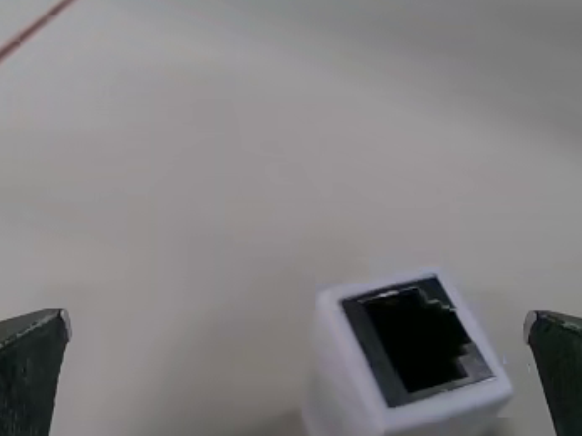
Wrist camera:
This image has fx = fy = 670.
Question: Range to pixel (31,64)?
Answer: About 0.171 m.

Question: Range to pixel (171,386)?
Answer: About 0.111 m.

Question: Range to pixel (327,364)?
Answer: About 0.097 m.

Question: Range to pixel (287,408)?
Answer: About 0.111 m.

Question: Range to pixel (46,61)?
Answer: About 0.171 m.

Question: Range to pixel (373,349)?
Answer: About 0.092 m.

